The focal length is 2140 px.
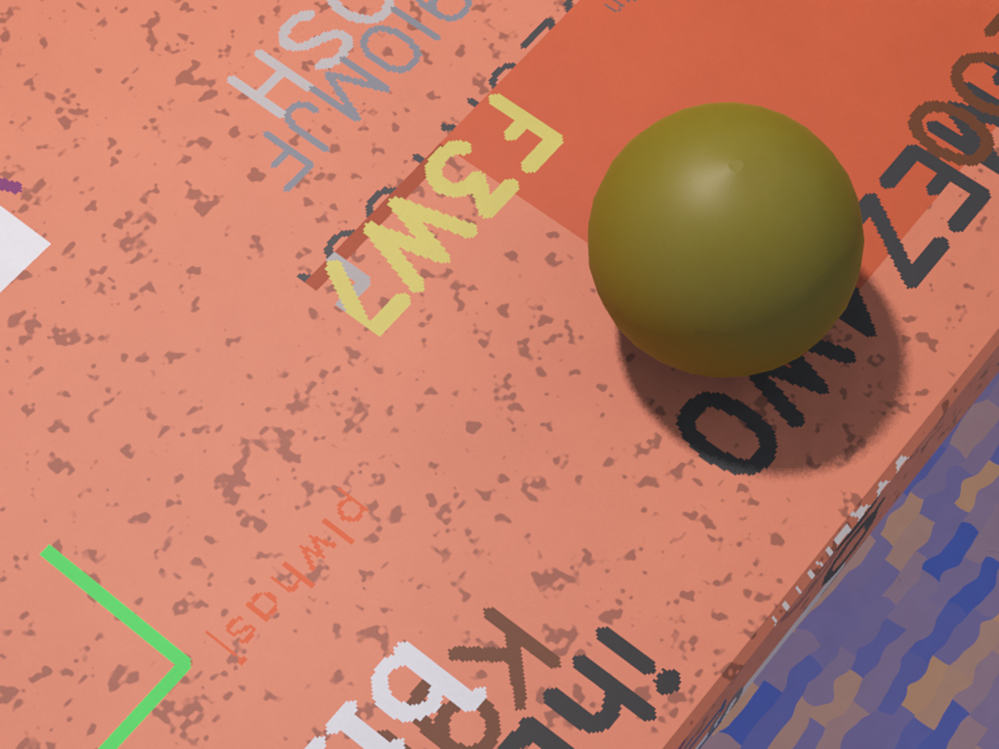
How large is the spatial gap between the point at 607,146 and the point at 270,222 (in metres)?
0.08

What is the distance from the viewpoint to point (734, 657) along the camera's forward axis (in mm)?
430

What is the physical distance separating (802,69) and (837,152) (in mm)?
24

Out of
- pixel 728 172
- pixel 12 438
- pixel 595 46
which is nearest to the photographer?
pixel 728 172

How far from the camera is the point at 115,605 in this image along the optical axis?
438 mm

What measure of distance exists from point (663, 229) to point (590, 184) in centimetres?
6.7

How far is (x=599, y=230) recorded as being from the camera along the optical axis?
432 millimetres

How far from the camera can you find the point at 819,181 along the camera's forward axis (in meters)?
0.42

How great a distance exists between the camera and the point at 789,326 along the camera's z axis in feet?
1.39

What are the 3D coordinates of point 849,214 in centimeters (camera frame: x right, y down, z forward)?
(7.0, -3.2, 42.6)

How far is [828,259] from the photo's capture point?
0.42 m

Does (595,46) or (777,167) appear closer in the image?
(777,167)

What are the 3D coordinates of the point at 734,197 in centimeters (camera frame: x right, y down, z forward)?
(4.5, -3.4, 41.4)

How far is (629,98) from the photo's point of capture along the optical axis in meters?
0.49

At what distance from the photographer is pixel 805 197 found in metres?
0.42

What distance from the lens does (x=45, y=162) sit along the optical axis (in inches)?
19.21

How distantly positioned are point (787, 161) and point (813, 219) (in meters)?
0.01

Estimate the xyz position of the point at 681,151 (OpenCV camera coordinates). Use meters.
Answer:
(0.036, -0.044, 0.422)

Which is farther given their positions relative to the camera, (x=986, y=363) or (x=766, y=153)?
(x=986, y=363)

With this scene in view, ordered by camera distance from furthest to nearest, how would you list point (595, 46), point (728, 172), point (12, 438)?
point (595, 46) → point (12, 438) → point (728, 172)

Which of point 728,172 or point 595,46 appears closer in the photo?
point 728,172

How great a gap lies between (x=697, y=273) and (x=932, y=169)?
9.3 cm

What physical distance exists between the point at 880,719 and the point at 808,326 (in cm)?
76.4
